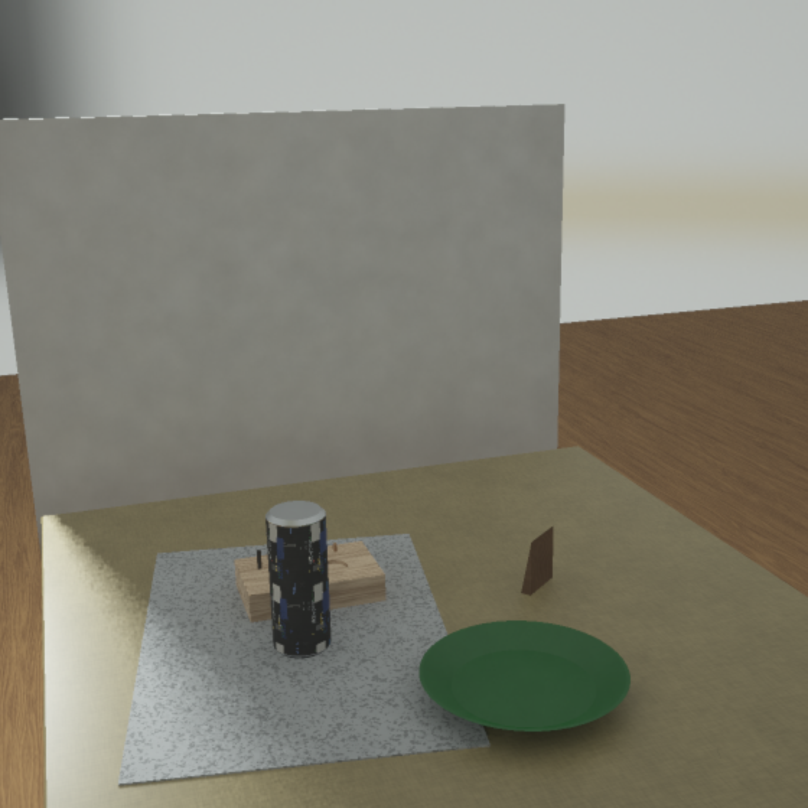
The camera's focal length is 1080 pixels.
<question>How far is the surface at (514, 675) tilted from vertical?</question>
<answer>roughly 90 deg</answer>
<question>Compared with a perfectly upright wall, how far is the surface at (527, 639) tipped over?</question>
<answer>roughly 59 deg</answer>
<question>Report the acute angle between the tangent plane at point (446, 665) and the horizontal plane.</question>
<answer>roughly 31 deg</answer>
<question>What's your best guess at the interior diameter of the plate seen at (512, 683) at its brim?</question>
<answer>roughly 0.17 m</answer>
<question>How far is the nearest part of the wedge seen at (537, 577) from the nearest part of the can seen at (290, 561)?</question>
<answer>roughly 0.21 m</answer>
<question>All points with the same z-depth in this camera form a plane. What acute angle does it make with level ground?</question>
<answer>roughly 73 deg</answer>
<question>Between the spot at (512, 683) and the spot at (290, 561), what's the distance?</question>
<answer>roughly 0.22 m</answer>
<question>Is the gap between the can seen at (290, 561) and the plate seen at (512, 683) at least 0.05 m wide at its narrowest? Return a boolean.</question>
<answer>true</answer>
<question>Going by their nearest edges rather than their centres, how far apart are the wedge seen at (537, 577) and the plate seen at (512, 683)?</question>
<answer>roughly 0.09 m</answer>
